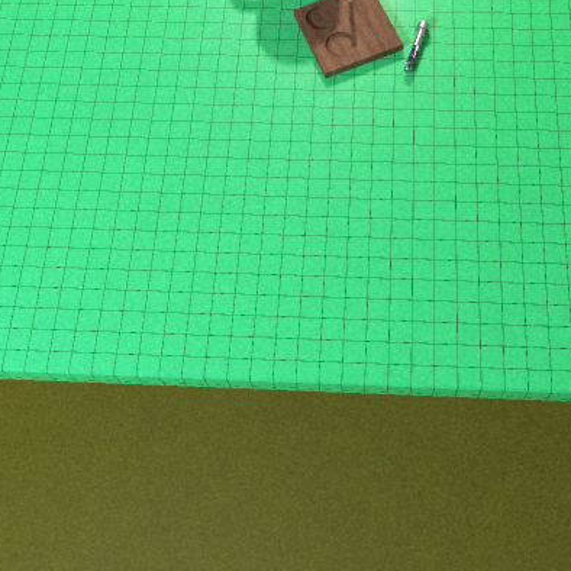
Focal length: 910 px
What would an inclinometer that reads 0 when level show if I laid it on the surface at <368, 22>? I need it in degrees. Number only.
0
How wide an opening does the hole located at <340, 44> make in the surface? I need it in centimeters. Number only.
3.0
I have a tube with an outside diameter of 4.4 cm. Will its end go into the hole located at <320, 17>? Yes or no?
No.
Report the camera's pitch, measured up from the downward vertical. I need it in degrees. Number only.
21
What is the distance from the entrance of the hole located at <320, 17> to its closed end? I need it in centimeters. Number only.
0.6
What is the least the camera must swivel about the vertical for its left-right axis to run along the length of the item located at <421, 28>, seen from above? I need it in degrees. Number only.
70
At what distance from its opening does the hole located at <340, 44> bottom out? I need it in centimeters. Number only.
0.3
